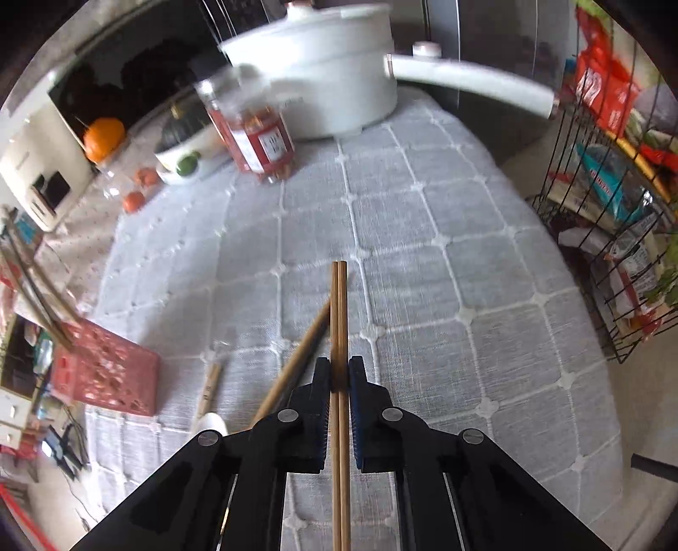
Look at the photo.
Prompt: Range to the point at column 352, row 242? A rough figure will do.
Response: 23 cm

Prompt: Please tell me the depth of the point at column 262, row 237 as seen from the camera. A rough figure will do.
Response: 25 cm

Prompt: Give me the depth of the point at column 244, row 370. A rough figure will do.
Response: 19 cm

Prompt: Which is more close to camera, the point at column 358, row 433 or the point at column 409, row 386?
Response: the point at column 358, row 433

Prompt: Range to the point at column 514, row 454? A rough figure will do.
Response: 13 cm

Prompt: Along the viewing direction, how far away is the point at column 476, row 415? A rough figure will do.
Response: 15 cm

